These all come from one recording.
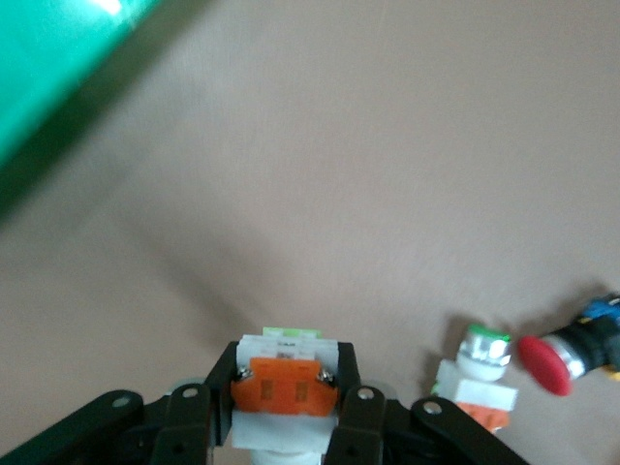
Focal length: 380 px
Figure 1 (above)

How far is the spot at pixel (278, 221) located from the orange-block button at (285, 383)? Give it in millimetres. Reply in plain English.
The estimated distance from the orange-block button at (285, 383) to the spot at pixel (278, 221) is 122 mm.

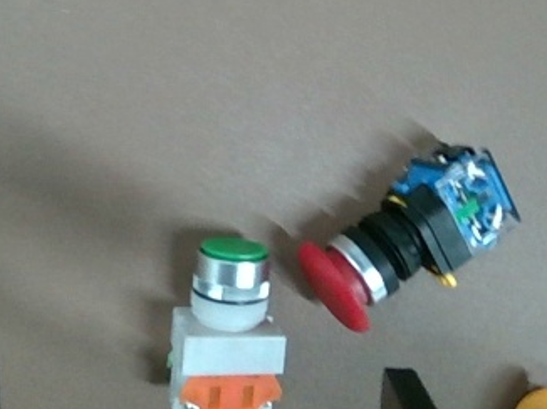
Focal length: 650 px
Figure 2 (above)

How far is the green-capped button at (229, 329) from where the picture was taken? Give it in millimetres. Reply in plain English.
The green-capped button at (229, 329) lies at roughly 227 mm from the camera.

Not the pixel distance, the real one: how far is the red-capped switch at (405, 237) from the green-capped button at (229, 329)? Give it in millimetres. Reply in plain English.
From the red-capped switch at (405, 237) to the green-capped button at (229, 329) it is 70 mm.

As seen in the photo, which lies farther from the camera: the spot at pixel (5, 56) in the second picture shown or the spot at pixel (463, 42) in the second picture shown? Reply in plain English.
Looking at the spot at pixel (5, 56) in the second picture shown and the spot at pixel (463, 42) in the second picture shown, the one further back is the spot at pixel (463, 42) in the second picture shown.

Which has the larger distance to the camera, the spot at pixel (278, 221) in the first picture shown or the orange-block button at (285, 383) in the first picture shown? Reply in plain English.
Of the pair the spot at pixel (278, 221) in the first picture shown and the orange-block button at (285, 383) in the first picture shown, the one farther out is the spot at pixel (278, 221) in the first picture shown.

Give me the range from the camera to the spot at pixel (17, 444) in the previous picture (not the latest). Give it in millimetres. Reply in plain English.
The spot at pixel (17, 444) in the previous picture (not the latest) has a depth from the camera of 233 mm.

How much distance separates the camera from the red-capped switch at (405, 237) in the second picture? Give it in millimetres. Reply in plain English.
The camera is separated from the red-capped switch at (405, 237) in the second picture by 236 mm.

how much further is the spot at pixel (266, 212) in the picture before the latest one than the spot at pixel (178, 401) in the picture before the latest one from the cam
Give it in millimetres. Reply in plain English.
The depth of the spot at pixel (266, 212) in the picture before the latest one minus the depth of the spot at pixel (178, 401) in the picture before the latest one comes out to 120 mm.

